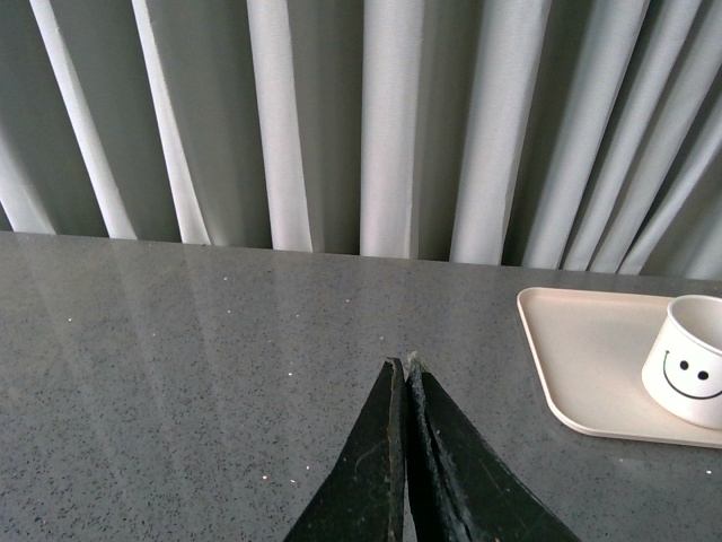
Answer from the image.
How far into the scene is the spot at pixel <539, 158>, counting from the camera (inches)? A rough figure will do.

About 23 inches

Compute the norm of the vector from the spot at pixel <77, 229> to the spot at pixel <247, 53>. (Unit: inches) A rough figure will do.

About 16 inches

Please compute the straight-line distance between the spot at pixel <539, 158> and the spot at pixel <463, 280>. (Unit: inches) A rough figure will do.

About 7 inches

